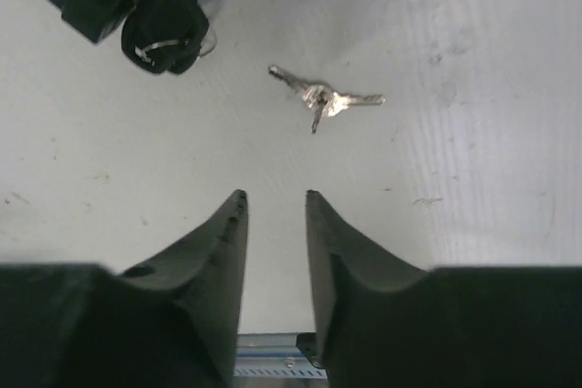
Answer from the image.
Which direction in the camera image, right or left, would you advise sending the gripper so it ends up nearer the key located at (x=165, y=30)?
left

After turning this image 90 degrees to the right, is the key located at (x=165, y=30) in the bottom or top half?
top

